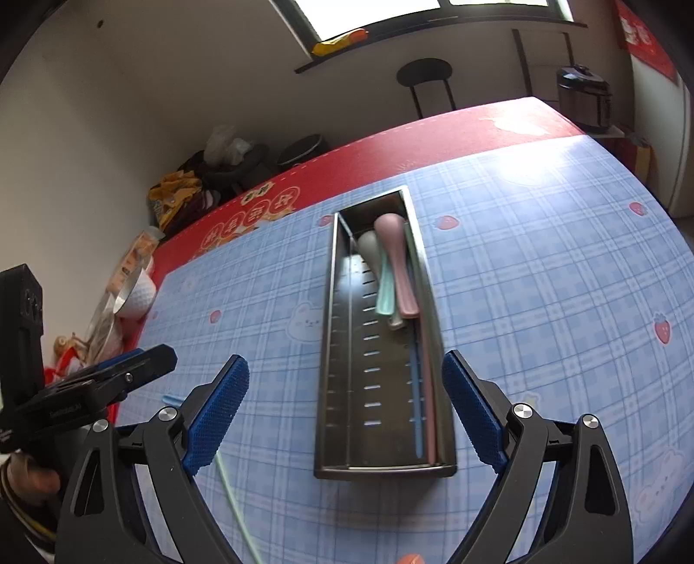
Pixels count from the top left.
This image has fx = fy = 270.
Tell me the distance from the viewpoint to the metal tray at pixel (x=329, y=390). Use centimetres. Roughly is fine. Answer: Depth: 19 centimetres.
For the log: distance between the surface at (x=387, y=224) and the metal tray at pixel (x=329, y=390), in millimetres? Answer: I'd say 178 millimetres.
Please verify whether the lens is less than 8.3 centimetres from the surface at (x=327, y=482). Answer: No.
